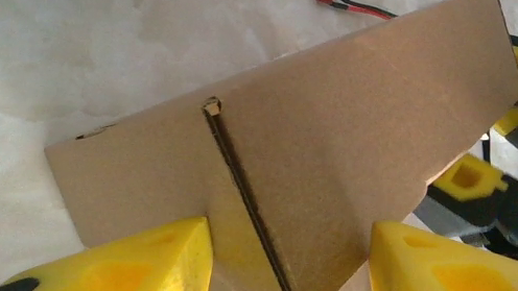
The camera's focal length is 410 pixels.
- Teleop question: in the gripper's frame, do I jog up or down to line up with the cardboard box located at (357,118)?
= up
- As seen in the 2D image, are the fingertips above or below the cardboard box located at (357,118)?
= below
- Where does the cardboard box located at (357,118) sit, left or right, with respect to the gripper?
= right
